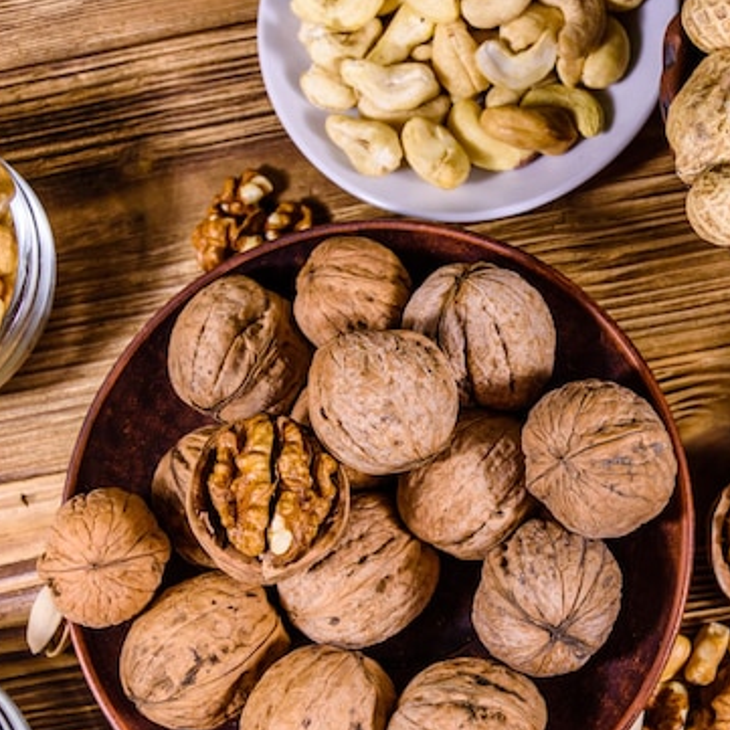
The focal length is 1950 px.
the cashew nut near (389, 85) range from camera (cm) = 48
the whole walnut near (201, 652) range from camera (cm) = 42
the walnut half with kernel near (265, 498) range from camera (cm) = 40
the spot at pixel (27, 379) range from camera (cm) = 51
the spot at pixel (284, 391) range from camera (cm) = 44
the spot at pixel (640, 553) range from camera (cm) = 44
the spot at pixel (302, 676) observed depth (cm) = 42
